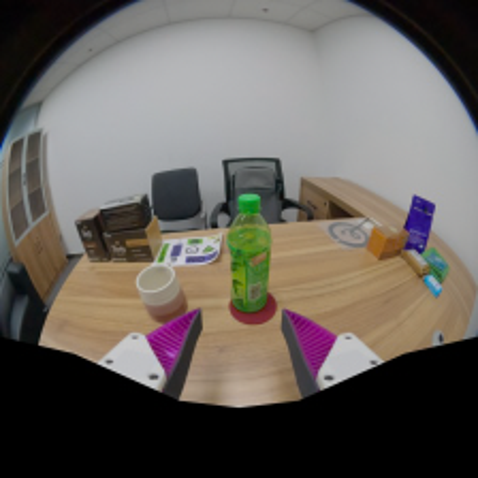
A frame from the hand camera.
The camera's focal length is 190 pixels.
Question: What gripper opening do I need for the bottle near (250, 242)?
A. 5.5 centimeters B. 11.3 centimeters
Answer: A.

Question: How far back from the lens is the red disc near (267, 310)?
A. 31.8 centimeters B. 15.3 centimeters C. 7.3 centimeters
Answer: A.

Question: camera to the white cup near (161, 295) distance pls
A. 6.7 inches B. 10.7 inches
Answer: B.

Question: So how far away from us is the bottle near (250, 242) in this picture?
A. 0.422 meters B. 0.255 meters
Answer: B.

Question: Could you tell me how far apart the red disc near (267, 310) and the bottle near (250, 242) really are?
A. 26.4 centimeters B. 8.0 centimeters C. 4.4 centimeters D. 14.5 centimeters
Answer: D.

